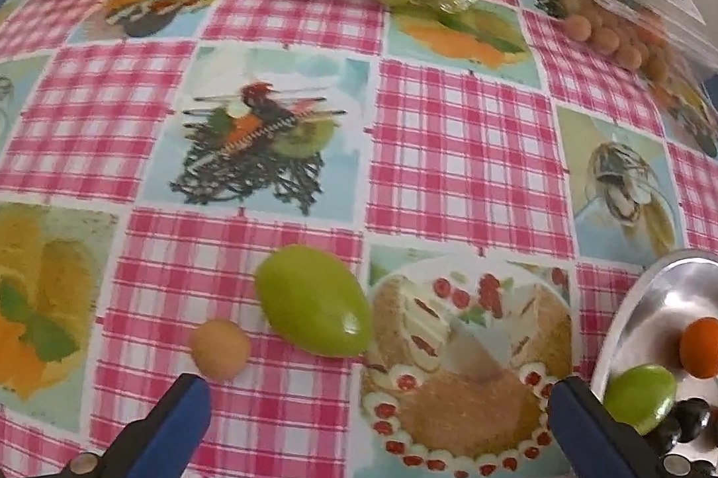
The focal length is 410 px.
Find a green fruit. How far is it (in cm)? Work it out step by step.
Pixel: (312, 301)
Opposite edges: (285, 246), (341, 357)
Apparent size = √((341 - 285)² + (357 - 246)²) = 124 px
Real size ≈ 5.0 cm
Distance = focal length × real size / apparent size = 410 × 5.0 / 124 = 16.5 cm
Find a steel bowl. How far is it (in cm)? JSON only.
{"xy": [687, 286], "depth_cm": 20.8}
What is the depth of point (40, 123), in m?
0.19
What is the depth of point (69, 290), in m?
0.16
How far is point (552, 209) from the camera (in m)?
0.23
